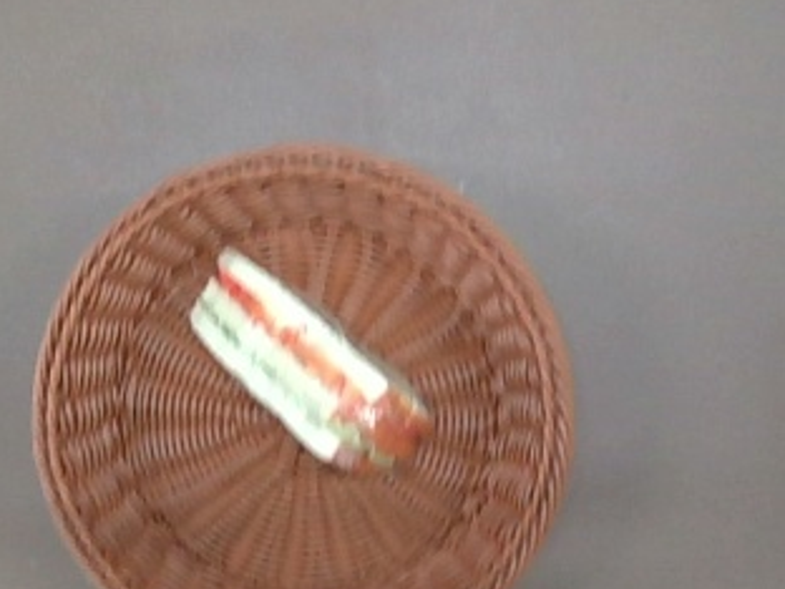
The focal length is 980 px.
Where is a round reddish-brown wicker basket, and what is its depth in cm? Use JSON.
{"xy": [270, 562], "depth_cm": 58.7}
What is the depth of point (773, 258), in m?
0.571
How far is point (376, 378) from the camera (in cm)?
45.7
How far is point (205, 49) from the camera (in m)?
0.558
